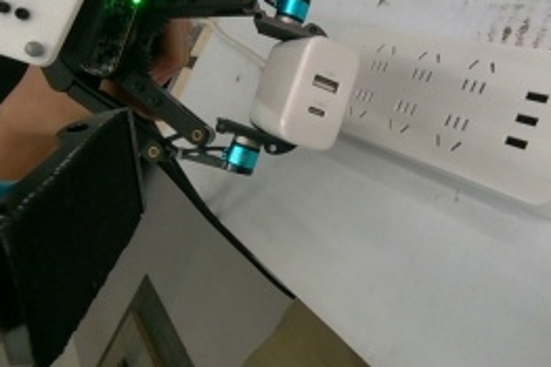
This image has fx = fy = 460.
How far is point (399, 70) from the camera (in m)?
0.332
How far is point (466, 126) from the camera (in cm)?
27.5
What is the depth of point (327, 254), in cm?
35.1
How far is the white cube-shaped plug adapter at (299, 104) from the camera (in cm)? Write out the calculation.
Real size ~ 4.6 cm
Opposite edges: (287, 142), (322, 38)
Size in the image = sqrt((322 - 287)**2 + (142 - 38)**2) = 110 px
Distance from the camera = focal length * real size / size in the image = 460 * 4.6 / 110 = 19.2 cm
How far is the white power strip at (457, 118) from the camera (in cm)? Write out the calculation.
Real size ~ 8.5 cm
Opposite edges: (438, 168), (488, 44)
Size in the image = sqrt((488 - 438)**2 + (168 - 44)**2) = 134 px
Distance from the camera = focal length * real size / size in the image = 460 * 8.5 / 134 = 29.2 cm
